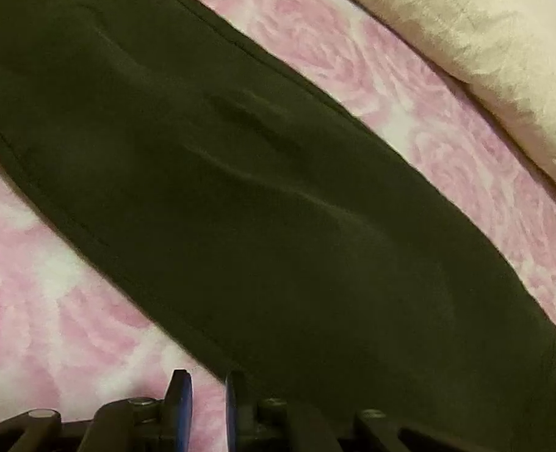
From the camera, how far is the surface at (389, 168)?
31.1 cm
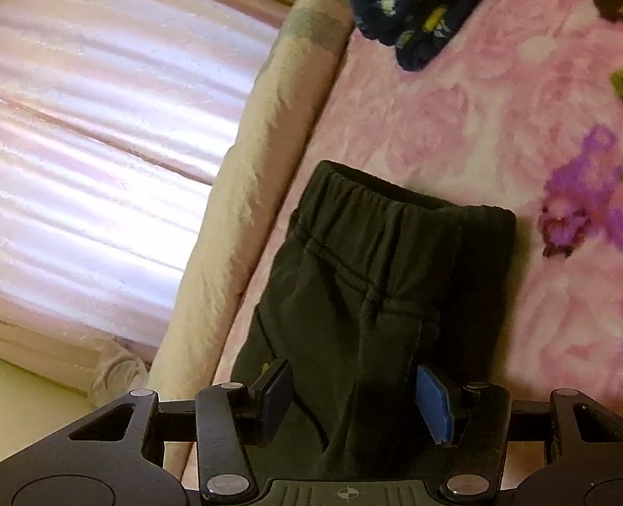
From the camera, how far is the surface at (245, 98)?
186.7 cm
